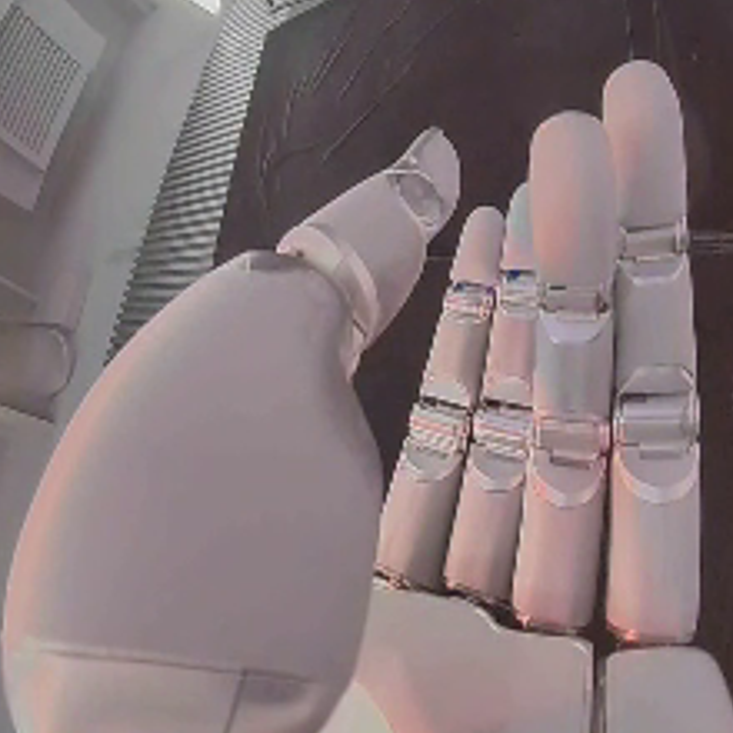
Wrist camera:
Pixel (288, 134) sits 3.7 feet from the camera.
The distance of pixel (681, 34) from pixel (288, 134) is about 3.1 feet.
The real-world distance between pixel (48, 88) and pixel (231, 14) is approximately 2.8 feet.
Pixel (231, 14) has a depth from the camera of 5.1 feet.
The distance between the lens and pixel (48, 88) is 5.0 feet.
